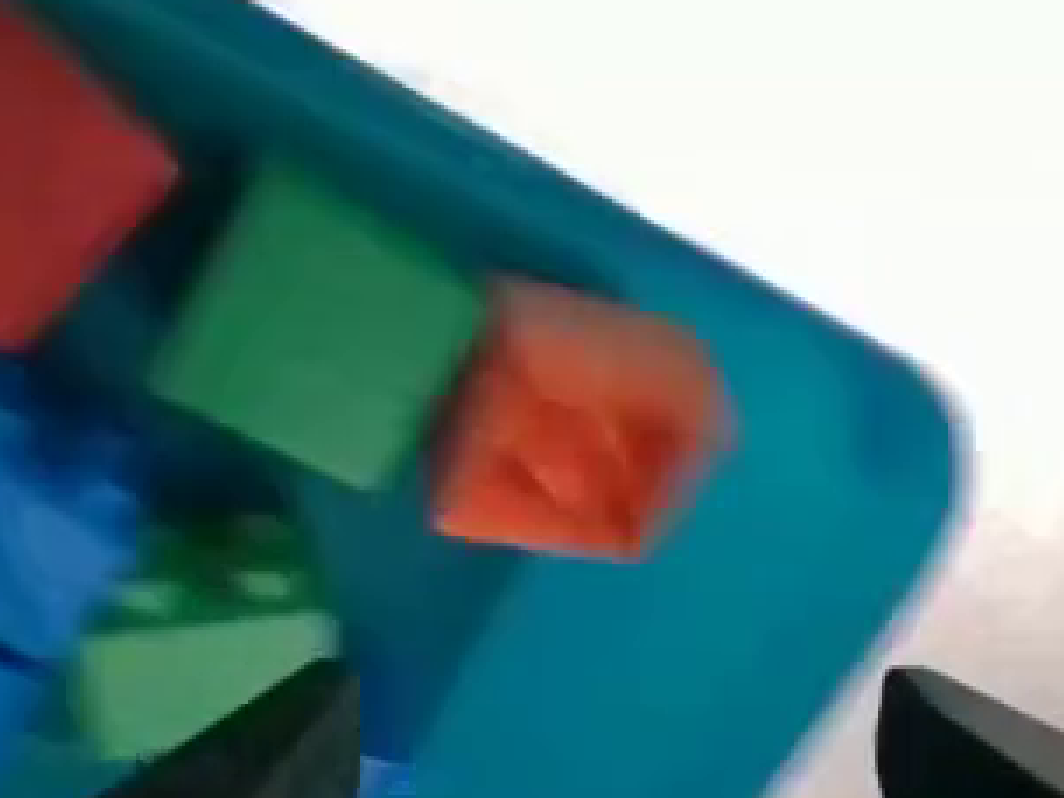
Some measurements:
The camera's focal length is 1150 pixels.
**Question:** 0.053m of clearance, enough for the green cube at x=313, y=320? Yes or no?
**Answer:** yes

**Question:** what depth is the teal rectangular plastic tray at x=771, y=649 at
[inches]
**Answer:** 5.8in

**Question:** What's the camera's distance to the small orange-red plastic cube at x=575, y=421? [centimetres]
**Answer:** 15.1cm

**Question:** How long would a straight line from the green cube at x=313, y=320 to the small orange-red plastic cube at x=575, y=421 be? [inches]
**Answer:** 1.5in

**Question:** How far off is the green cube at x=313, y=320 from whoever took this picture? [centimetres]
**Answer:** 13.4cm

